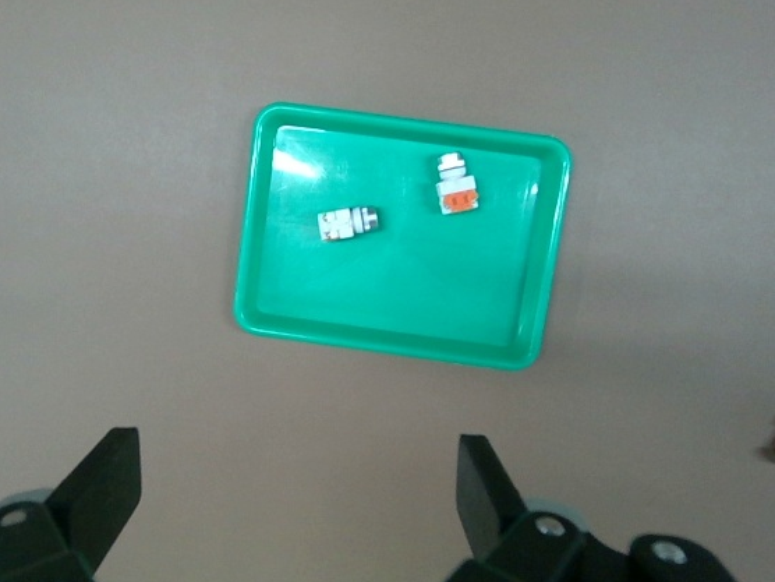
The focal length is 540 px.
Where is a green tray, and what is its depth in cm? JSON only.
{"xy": [435, 286], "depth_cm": 60.8}
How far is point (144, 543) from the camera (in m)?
0.66
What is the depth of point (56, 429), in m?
0.65
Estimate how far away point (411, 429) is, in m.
0.63
